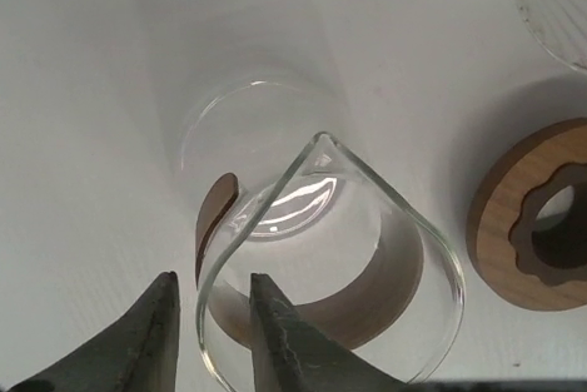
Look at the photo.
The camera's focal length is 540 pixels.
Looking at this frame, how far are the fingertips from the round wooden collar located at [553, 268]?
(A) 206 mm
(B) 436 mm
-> A
